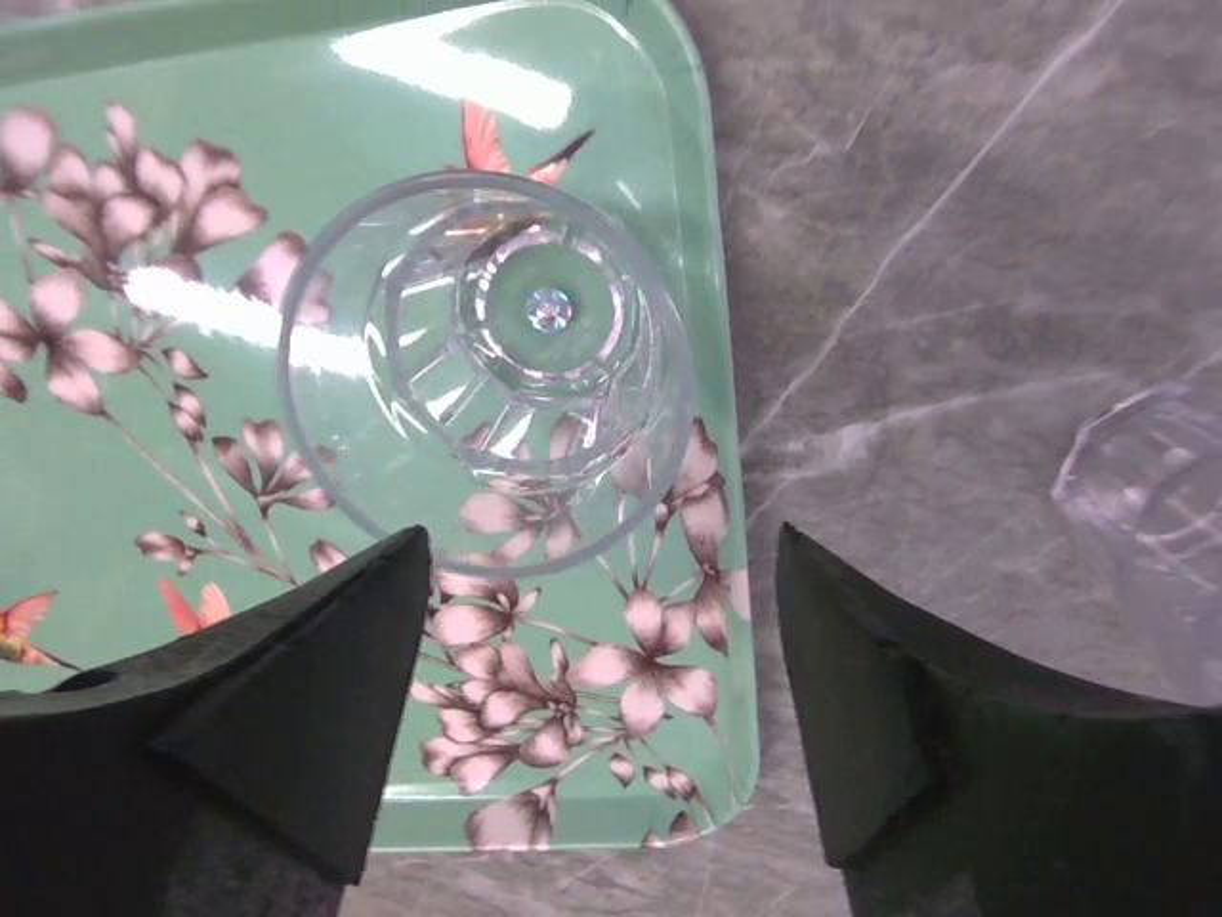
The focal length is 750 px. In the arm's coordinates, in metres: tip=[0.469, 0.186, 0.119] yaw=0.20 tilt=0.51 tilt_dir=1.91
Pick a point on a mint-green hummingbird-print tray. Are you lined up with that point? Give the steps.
Mint-green hummingbird-print tray: pixel (184, 138)
Spot straight below the gripper: (636, 401)
Gap right in the image ≈ -0.134 m
Gap up in the image ≈ 0.079 m
Image right, in the arm's axes = (cos(yaw), sin(yaw)) = (cos(0.20), sin(0.20)) = (0.980, 0.199)
Image up, in the arm's axes = (-sin(yaw), cos(yaw)) = (-0.199, 0.980)
Move = gap right × image right + gap up × image up = -0.134 × (0.980, 0.199) + 0.079 × (-0.199, 0.980) = (-0.147, 0.051) m
Goal = tip + move = (0.469, 0.186) + (-0.147, 0.051) = (0.322, 0.237) m
Distance to move = √((-0.147)² + 0.051²) = 0.156 m
Lined up (within 0.02 m)? 0.156 ≥ 0.02, so no
